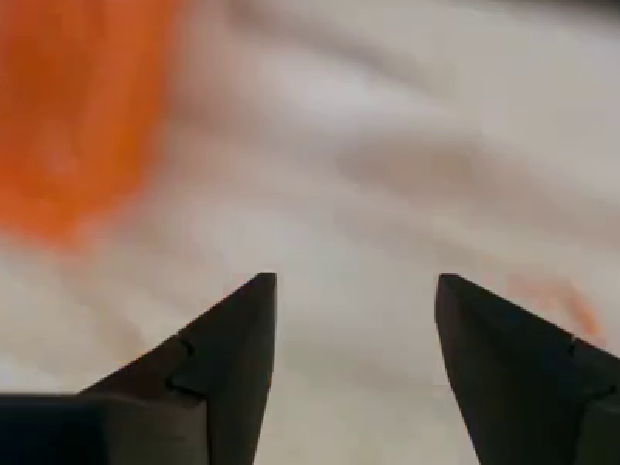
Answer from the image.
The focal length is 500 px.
horizontal and vertical TCP correction for the orange basket located at (2, 67) - left 6.2 inches / up 1.4 inches
the orange basket located at (2, 67) ahead of fingertips along the tool axis - 5.9 inches
